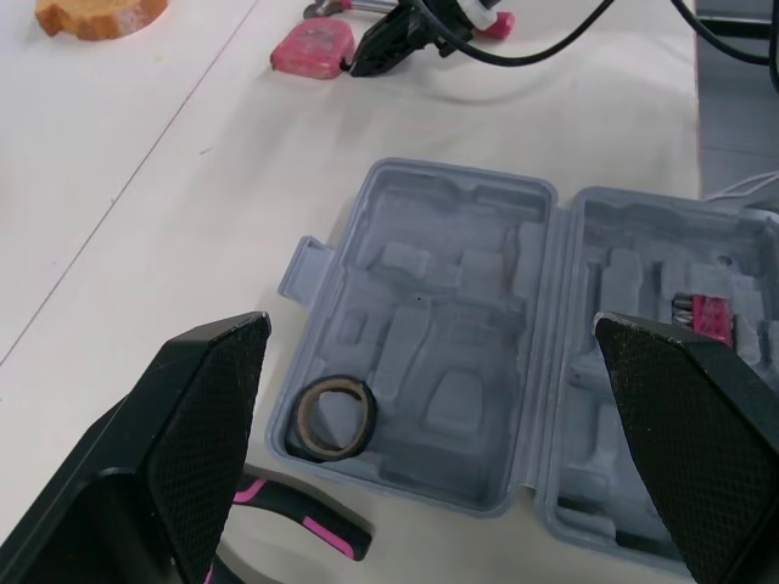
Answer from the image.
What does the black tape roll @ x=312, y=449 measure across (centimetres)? 4.3
